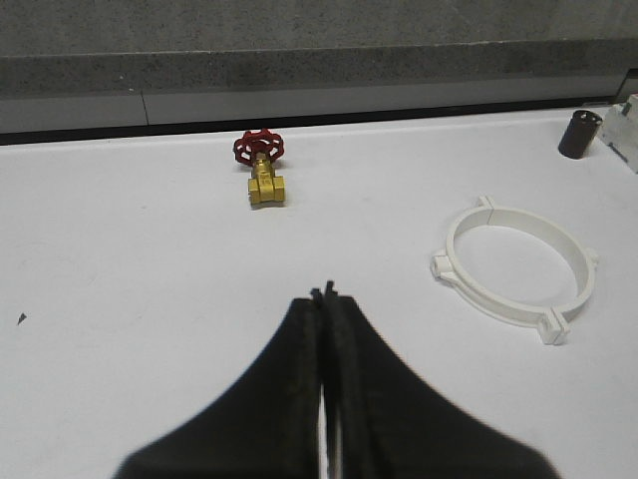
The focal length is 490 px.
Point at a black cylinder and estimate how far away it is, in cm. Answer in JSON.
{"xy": [581, 130], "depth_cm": 52.9}
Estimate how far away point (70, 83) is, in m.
0.487
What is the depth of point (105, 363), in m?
0.348
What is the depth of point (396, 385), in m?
0.078
